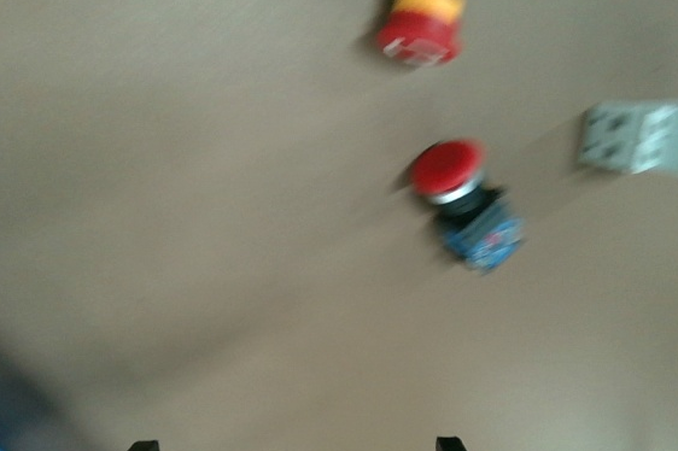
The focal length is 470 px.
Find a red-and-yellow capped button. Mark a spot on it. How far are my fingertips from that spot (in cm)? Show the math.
Where the fingertips would meet: at (298, 446), depth: about 16.4 cm
Red-and-yellow capped button: at (420, 22), depth: about 20.7 cm
Ahead = object depth - fingertip depth = 20.7 - 16.4 = 4.3 cm
Right of the fingertips: about 5.1 cm
Down from the fingertips: about -17.4 cm
Distance = sqrt(ahead^2 + right^2 + down^2) = sqrt(4.3^2 + 5.1^2 + (-17.4)^2) = 18.6 cm
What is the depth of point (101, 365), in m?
0.24
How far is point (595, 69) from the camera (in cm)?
29.0
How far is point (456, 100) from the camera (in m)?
0.26
